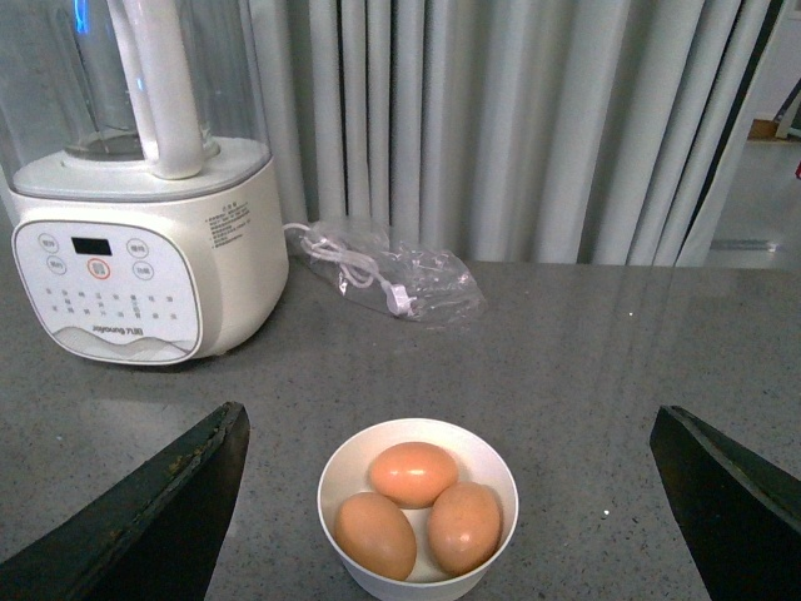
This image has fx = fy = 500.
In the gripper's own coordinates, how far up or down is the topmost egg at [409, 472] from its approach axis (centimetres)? It's 17.8 centimetres down in the gripper's frame.
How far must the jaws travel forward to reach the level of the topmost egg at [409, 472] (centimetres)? 14.4 centimetres more.
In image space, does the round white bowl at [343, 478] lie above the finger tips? No.
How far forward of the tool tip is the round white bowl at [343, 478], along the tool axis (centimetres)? 14.4 centimetres.
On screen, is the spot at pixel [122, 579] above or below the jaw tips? In the picture, the spot at pixel [122, 579] is below the jaw tips.
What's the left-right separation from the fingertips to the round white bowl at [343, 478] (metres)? Approximately 0.045 metres left.
